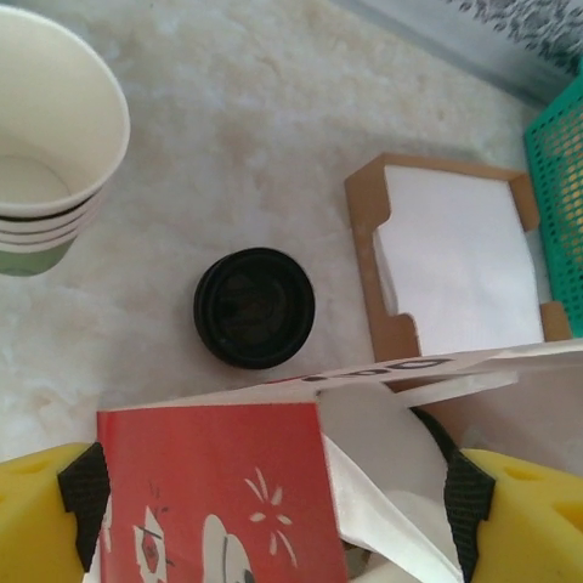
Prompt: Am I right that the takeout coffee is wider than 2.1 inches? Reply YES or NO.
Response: YES

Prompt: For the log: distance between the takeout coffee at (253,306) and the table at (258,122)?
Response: Around 7.1 inches.

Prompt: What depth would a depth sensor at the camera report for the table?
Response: Roughly 17.1 inches.

